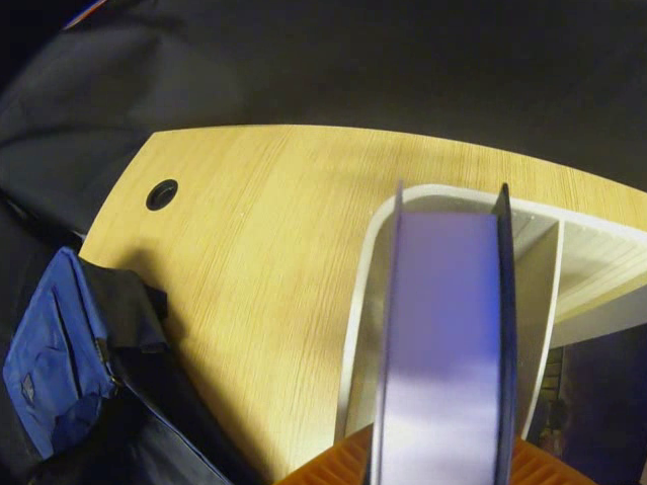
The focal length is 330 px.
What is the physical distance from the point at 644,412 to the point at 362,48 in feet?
1.157

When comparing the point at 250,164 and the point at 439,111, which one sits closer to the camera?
the point at 439,111

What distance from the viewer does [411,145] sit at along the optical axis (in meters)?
0.376

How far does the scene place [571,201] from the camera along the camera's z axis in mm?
308

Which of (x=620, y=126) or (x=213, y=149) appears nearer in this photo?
(x=620, y=126)

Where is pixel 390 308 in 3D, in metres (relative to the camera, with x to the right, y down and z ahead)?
(0.021, 0.024, 0.099)

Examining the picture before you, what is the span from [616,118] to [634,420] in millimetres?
315

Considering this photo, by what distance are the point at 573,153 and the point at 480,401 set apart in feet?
1.239

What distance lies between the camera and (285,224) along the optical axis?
355 mm

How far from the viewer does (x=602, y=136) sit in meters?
0.233

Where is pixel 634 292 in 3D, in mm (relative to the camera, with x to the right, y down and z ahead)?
(125, 19, 85)

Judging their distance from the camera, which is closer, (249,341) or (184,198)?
(249,341)

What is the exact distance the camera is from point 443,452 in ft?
0.226

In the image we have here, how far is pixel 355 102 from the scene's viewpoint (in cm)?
34.8

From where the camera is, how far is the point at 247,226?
36.3 cm

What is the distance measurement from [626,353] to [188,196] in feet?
1.497

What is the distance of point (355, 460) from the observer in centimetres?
9.2
